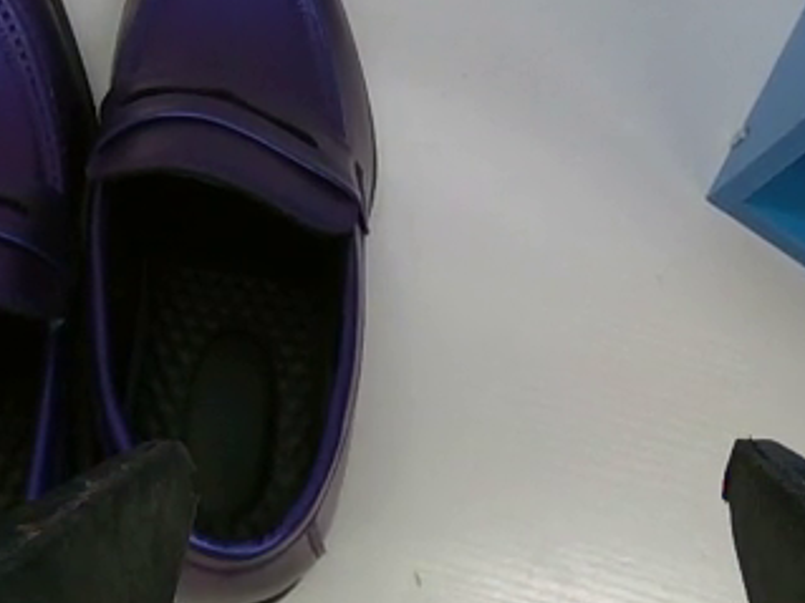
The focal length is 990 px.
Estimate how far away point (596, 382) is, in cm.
41.5
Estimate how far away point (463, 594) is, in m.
0.376
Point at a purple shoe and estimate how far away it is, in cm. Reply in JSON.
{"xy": [233, 162], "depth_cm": 30.1}
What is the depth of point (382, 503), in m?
0.376
